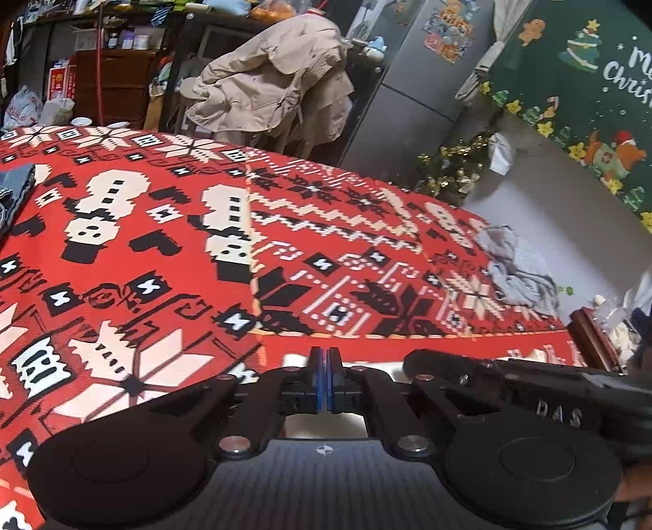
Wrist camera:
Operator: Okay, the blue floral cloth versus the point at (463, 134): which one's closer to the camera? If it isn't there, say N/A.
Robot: N/A
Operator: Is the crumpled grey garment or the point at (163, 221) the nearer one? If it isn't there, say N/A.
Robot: the point at (163, 221)
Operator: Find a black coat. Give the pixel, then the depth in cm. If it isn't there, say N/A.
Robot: N/A
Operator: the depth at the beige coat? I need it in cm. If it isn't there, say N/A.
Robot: roughly 76.0 cm
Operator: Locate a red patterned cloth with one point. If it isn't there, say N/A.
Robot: (171, 253)
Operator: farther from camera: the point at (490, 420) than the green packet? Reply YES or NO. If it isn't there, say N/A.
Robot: N/A
